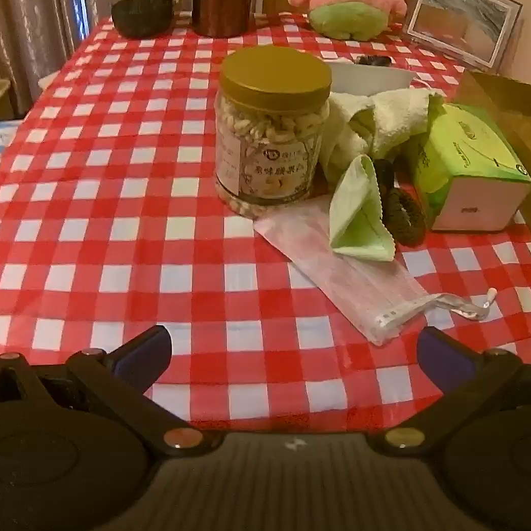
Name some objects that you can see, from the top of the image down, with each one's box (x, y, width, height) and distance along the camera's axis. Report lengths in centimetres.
clear plastic jar: [215, 46, 116, 172], 27.1 cm
white towel: [319, 88, 118, 96], 37.0 cm
light green cloth: [329, 155, 66, 106], 30.4 cm
clear plastic bag: [254, 196, 242, 150], 30.3 cm

